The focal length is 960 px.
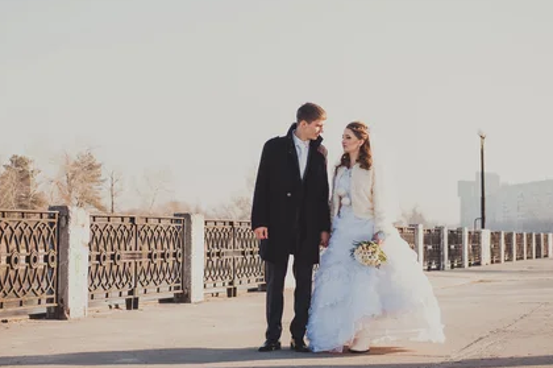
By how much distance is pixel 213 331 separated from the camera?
10669 millimetres

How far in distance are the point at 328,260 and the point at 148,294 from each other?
692 centimetres

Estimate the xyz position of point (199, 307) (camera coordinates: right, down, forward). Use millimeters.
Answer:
(-1186, 1905, 14765)

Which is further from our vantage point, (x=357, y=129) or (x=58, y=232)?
(x=58, y=232)

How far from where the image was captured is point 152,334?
10.3 metres

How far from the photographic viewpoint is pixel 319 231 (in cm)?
875

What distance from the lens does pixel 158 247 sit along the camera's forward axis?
15.2m

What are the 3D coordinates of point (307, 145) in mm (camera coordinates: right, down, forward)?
(279, -345, 8689)

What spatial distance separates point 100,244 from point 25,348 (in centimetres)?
484

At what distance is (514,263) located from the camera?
151 ft

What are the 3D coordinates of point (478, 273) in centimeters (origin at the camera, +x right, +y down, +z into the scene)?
(642, 285, 3092)

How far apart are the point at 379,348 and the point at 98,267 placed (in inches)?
228

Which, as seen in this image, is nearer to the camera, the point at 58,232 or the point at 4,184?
the point at 58,232

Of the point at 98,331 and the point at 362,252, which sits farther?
the point at 98,331

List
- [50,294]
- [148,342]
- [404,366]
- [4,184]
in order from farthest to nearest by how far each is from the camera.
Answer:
[4,184] > [50,294] > [148,342] > [404,366]

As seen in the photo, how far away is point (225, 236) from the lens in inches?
702

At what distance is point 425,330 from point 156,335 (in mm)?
3128

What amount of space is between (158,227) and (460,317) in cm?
514

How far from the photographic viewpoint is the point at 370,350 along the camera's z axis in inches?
341

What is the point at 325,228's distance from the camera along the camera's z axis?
8.83 meters

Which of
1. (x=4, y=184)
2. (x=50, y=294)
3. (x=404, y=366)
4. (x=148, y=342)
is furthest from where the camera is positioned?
(x=4, y=184)

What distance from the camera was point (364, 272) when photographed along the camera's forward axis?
845cm

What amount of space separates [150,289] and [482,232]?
3141 cm
